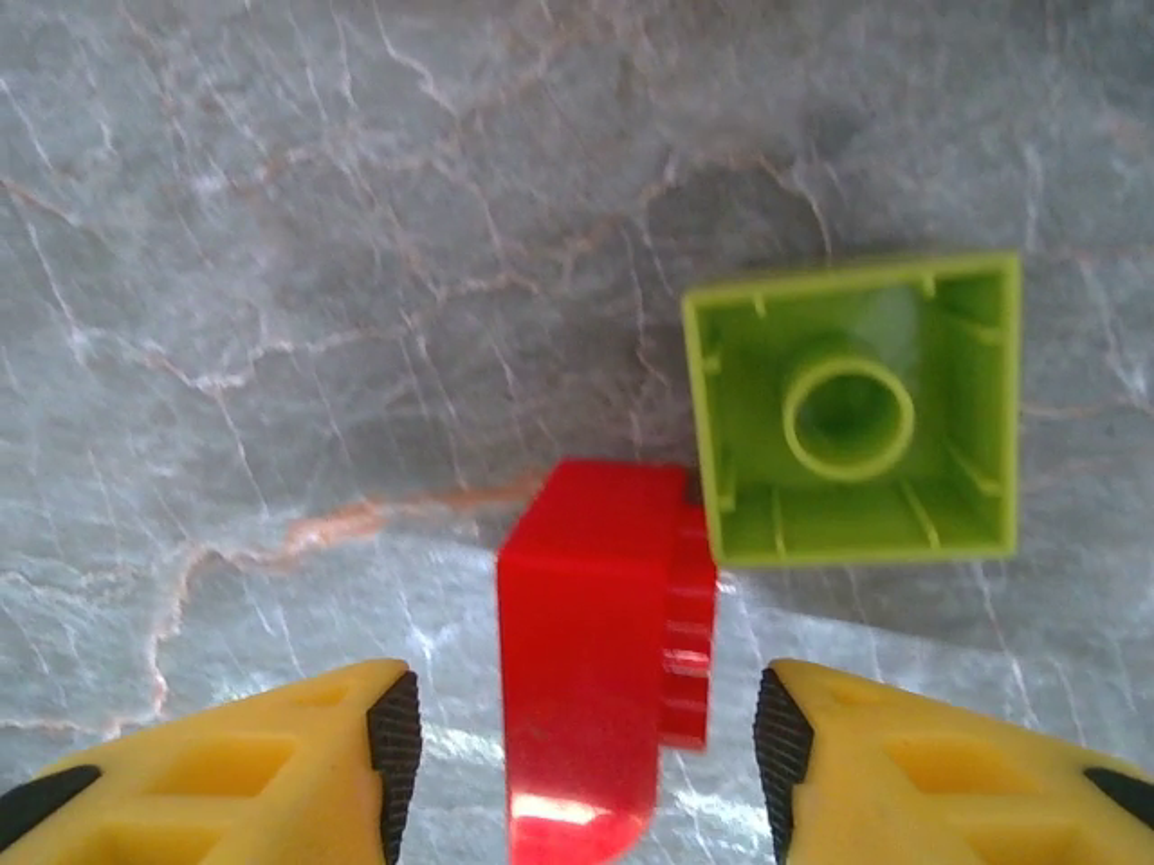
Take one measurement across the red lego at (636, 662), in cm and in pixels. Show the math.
Real size ≈ 2.4 cm
Endpoints: (500, 662), (711, 662)
Apparent size = 711 − 500 = 211 px
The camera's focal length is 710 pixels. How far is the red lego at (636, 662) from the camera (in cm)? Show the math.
Depth = focal length × real size ÷ apparent size = 710 × 2.4 ÷ 211 = 8.1 cm
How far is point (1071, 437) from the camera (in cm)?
9.1
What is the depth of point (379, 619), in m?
0.124
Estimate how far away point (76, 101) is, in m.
0.106
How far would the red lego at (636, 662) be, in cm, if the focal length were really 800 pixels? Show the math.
Depth = focal length × real size ÷ apparent size = 800 × 2.4 ÷ 211 = 9.1 cm
